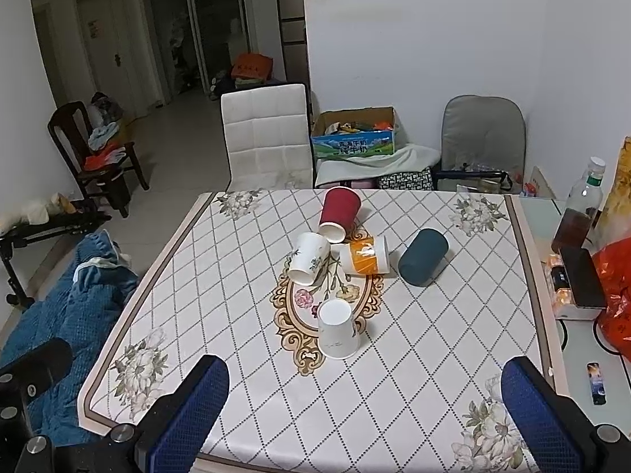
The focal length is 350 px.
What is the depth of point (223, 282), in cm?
72.6
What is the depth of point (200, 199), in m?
0.957
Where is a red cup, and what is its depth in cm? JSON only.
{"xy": [342, 205], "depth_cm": 83.3}
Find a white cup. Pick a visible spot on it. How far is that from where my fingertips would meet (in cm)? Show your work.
Where the fingertips would meet: pixel (366, 357), depth ~ 12.9 cm
White cup: pixel (310, 253), depth ~ 71.7 cm
Ahead = object depth - fingertip depth = 71.7 - 12.9 = 58.8 cm
Right of the fingertips ~ -11.0 cm
Down from the fingertips ~ -5.5 cm
Distance = sqrt(ahead**2 + right**2 + down**2) = sqrt(58.8**2 + (-11.0)**2 + (-5.5)**2) = 60.1 cm
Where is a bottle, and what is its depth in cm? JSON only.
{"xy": [584, 200], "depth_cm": 68.5}
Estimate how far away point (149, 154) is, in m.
2.808
